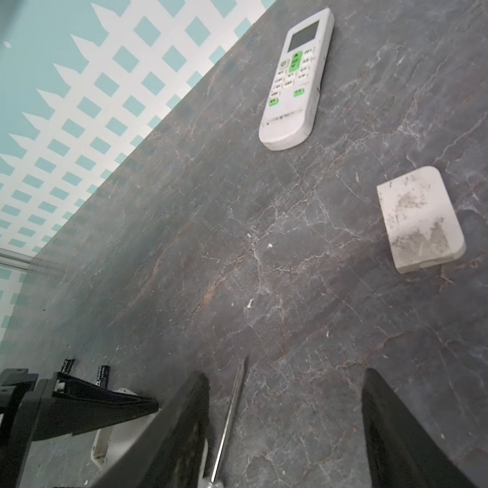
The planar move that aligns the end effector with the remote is 11 mm to the right and 76 mm up.
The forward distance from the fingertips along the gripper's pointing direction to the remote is 219 mm.
